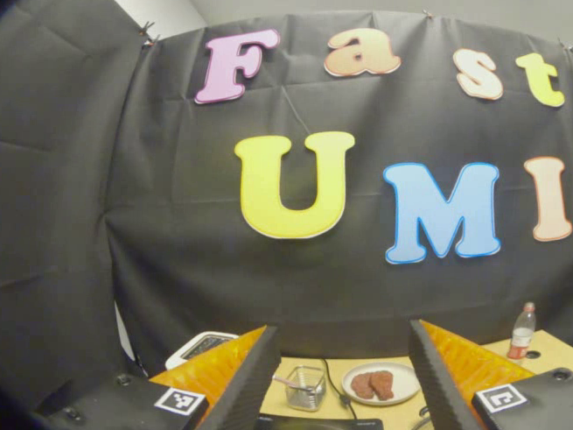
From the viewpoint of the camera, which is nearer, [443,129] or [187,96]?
[443,129]

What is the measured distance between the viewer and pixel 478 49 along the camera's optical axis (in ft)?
2.496

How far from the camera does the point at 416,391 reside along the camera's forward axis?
1.732 feet

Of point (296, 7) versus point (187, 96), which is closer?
point (187, 96)

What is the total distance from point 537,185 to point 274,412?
1.129 metres

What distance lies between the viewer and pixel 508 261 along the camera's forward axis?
2.228 ft

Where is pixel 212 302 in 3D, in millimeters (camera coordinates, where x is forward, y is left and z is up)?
(865, 255, -324)

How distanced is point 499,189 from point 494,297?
40.8 centimetres

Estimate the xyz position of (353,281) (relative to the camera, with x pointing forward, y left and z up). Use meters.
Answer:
(0.783, -0.192, -0.224)

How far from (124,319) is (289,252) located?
78.4 centimetres

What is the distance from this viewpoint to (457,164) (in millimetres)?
753

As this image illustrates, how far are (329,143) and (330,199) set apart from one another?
20.3 cm

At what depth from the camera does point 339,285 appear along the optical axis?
791 millimetres

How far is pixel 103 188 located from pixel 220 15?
2.786 metres

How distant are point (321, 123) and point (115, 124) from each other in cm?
81.8

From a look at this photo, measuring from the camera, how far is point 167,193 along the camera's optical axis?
2.981 ft

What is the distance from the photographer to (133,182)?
3.019ft

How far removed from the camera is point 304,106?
0.871m

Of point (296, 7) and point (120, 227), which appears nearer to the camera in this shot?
point (120, 227)

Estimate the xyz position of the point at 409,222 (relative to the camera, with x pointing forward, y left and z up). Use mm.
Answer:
(762, -359, -28)

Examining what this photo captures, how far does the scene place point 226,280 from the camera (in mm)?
856
